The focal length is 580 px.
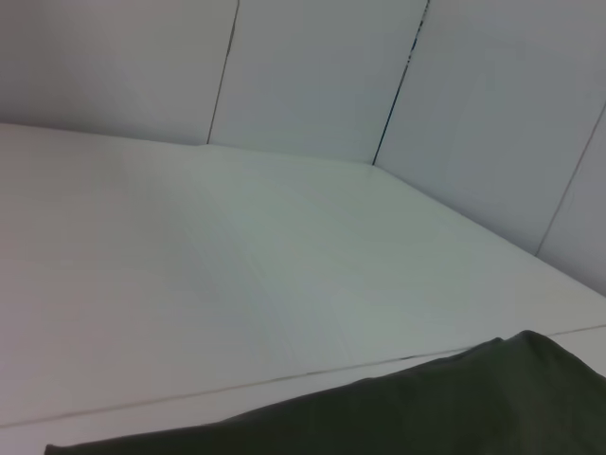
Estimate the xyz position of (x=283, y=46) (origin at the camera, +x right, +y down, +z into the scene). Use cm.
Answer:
(-2.2, -31.1, 97.4)

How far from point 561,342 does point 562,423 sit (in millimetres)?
191

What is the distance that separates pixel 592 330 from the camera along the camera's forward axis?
0.699 m

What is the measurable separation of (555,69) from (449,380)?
0.645m

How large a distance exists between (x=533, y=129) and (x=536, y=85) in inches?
2.76

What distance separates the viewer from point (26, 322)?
0.401 metres

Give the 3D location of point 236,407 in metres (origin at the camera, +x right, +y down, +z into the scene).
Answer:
(-0.040, 0.115, 0.379)

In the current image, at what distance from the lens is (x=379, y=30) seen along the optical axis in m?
1.069

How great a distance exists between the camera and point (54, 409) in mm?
335

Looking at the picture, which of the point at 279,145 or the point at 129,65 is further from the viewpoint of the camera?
the point at 279,145

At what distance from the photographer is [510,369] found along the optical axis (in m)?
0.534

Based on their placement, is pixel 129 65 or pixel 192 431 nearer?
pixel 192 431

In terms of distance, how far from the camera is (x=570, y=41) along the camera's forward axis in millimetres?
904

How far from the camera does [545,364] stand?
0.558 metres

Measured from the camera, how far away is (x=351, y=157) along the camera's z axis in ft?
3.846

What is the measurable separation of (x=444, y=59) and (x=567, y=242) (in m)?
0.404

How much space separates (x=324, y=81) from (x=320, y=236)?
1.407ft

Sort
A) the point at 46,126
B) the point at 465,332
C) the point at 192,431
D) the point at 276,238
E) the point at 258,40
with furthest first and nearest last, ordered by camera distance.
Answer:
the point at 258,40, the point at 46,126, the point at 276,238, the point at 465,332, the point at 192,431

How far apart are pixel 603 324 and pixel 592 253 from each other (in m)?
0.190

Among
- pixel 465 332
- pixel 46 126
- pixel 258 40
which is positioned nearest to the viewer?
pixel 465 332

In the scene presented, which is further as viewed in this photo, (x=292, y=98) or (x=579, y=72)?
(x=292, y=98)

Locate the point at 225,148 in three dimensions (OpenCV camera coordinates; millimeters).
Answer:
(-122, -143, 989)

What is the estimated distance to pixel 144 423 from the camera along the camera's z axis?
343 millimetres
